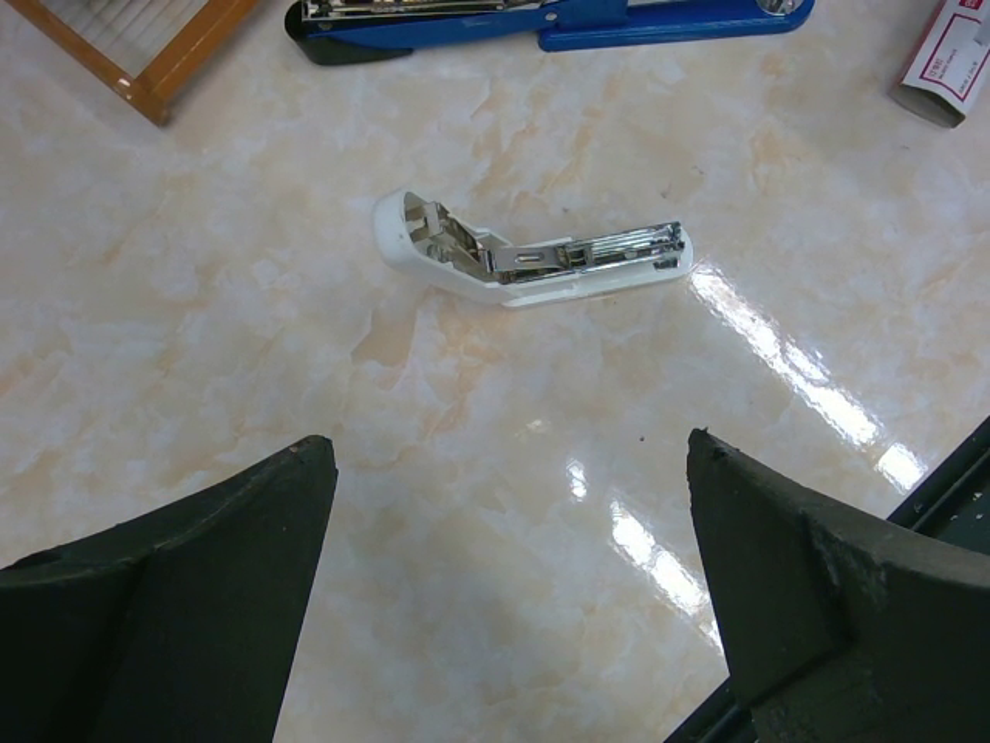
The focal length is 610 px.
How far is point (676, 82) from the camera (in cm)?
33.5
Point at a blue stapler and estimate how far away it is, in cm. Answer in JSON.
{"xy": [337, 31], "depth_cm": 32.4}
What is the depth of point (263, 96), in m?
0.349
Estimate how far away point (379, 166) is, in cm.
33.9
